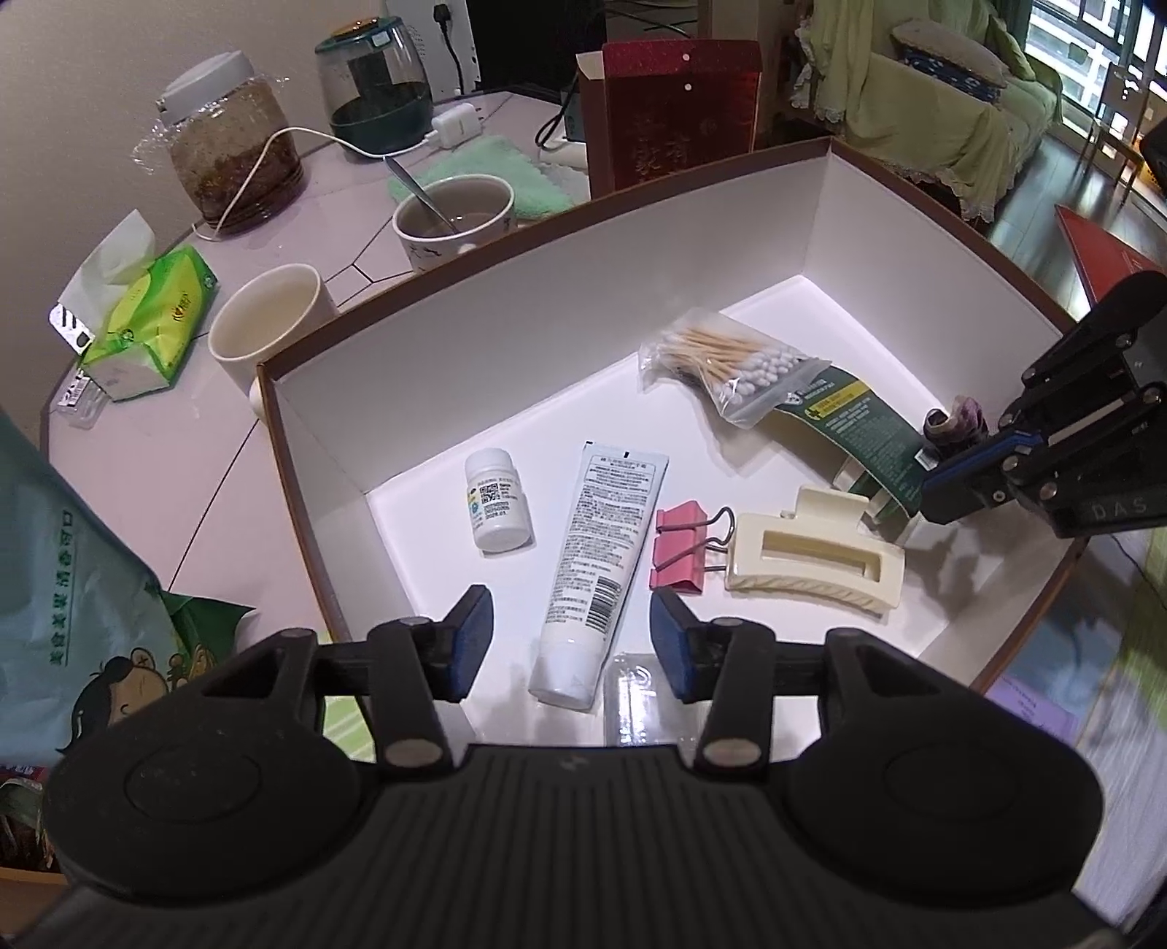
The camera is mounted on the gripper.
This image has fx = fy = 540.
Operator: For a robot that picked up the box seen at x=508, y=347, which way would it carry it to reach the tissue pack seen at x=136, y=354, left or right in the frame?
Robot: left
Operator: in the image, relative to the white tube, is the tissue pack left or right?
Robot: left
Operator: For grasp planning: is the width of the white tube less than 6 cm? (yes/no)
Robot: yes
